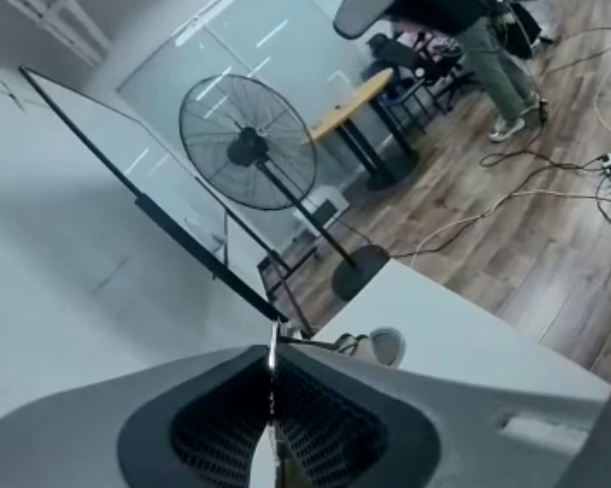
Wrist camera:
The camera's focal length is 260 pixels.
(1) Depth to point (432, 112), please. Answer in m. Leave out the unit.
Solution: 2.63
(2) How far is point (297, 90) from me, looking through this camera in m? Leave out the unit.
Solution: 2.43
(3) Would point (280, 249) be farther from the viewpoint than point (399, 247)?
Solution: yes
